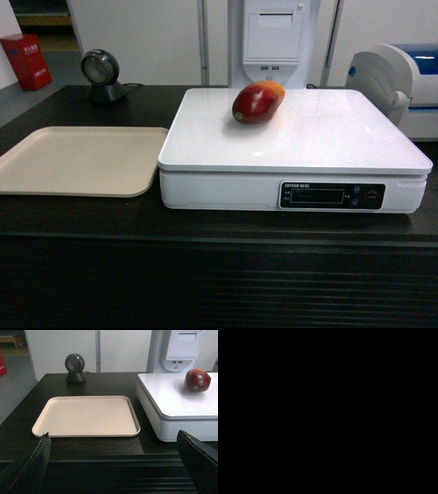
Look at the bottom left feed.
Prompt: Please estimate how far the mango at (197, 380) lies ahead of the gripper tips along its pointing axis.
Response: 30.3 cm

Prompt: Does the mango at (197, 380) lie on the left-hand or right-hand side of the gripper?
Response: right

